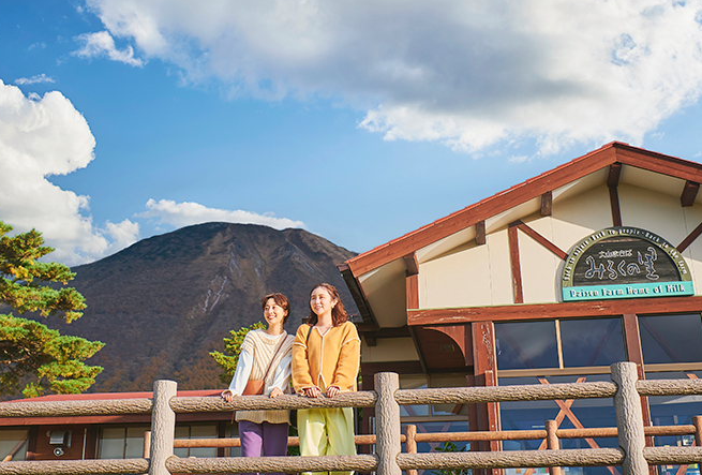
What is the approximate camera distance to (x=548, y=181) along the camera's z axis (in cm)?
1265

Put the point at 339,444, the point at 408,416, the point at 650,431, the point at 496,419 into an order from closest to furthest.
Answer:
1. the point at 339,444
2. the point at 650,431
3. the point at 496,419
4. the point at 408,416

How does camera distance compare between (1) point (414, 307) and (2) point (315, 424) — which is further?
(1) point (414, 307)

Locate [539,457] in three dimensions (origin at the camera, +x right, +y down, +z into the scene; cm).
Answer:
(155, 180, 652)

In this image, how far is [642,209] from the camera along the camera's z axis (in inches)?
512

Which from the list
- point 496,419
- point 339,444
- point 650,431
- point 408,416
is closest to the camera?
point 339,444

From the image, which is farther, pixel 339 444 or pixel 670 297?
pixel 670 297

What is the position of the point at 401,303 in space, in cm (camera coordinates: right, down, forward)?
(97, 128, 1504)

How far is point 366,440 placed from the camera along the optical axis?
6.92 m

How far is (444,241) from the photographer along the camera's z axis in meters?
12.8

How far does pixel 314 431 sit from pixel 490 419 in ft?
20.0

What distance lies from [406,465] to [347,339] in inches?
45.8

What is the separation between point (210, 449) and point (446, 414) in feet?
17.2

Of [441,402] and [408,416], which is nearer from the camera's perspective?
[441,402]

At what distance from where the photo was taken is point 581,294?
12.4 m

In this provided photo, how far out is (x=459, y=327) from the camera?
498 inches

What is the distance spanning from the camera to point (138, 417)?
1495 cm

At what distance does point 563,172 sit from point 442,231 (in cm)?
219

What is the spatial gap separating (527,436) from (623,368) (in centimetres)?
331

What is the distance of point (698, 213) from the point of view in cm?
1288

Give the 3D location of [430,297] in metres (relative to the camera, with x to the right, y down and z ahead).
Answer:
(1.29, 0.98, 12.76)

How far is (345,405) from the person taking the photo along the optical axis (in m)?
6.47

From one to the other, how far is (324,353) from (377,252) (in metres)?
6.02
